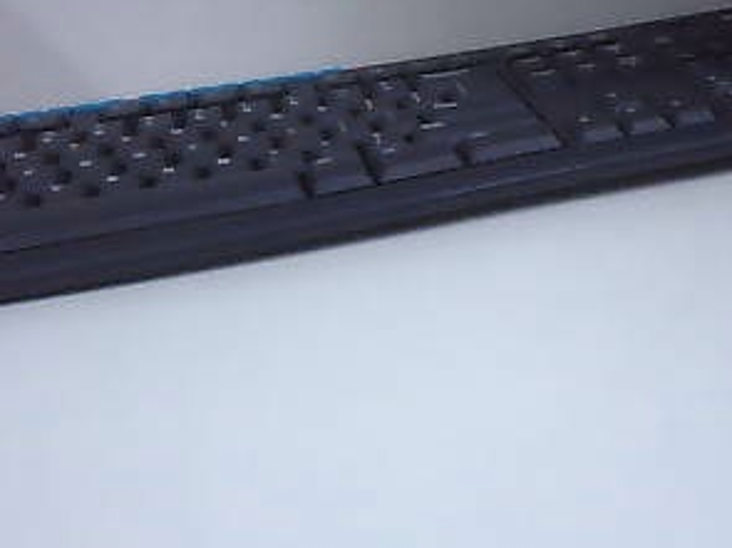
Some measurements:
The actual distance between point (370,455) and point (447,531) is close to 36mm.
The real-world distance between point (348,256) and point (658,231) is approximately 106mm.
The camera is separated from point (370,455) by 288mm.
Out of point (658,231) and point (447,531), the one further from the camera is point (658,231).
The scene depth at point (107,187) is 387mm.
